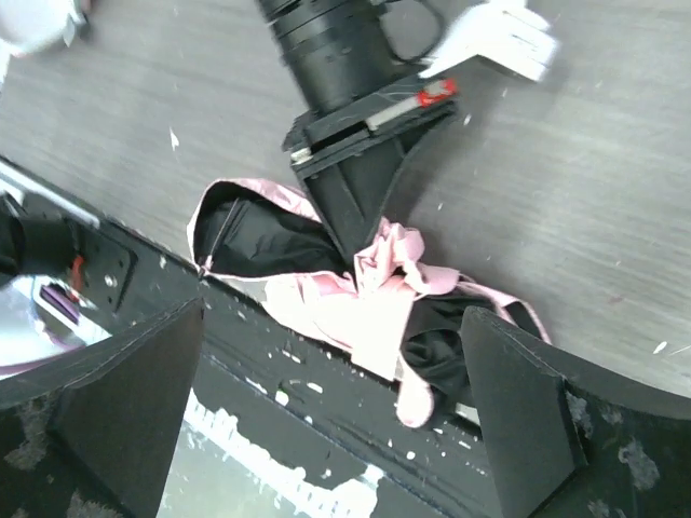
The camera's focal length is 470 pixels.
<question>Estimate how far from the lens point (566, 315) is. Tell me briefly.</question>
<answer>Looking through the camera, point (566, 315) is about 29.7 centimeters away.</answer>
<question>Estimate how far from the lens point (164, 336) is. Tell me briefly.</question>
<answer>Looking through the camera, point (164, 336) is about 12.0 centimeters away.</answer>
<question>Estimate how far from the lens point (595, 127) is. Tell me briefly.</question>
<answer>Looking through the camera, point (595, 127) is about 29.2 centimeters away.</answer>
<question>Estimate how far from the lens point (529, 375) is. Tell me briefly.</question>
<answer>Looking through the camera, point (529, 375) is about 9.9 centimeters away.</answer>
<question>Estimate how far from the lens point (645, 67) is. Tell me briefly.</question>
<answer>Looking through the camera, point (645, 67) is about 28.1 centimeters away.</answer>
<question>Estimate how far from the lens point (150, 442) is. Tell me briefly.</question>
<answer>Looking through the camera, point (150, 442) is about 11.1 centimeters away.</answer>
